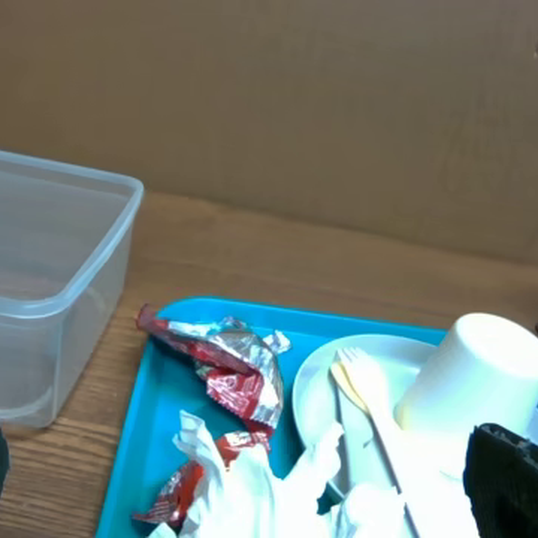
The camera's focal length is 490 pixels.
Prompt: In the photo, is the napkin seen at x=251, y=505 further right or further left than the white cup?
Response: left

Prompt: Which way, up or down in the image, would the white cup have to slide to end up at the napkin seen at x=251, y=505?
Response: down

